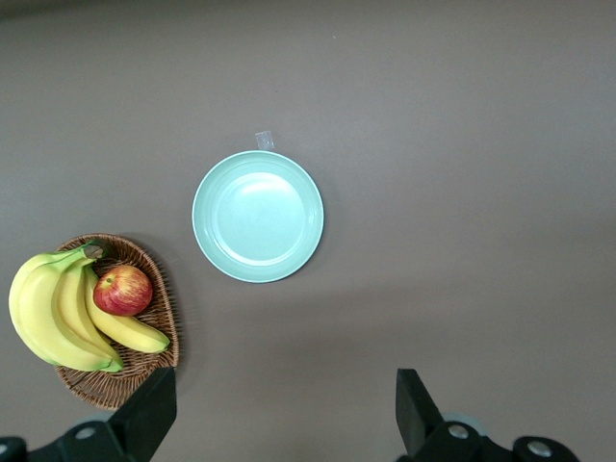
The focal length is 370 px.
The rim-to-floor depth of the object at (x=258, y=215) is 0.6 inches.
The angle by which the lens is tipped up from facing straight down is 5°.
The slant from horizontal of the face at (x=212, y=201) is 23°.
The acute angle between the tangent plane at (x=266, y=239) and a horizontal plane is 2°.
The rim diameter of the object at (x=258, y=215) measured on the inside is 7.3 inches.
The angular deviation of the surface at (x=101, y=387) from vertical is 66°.
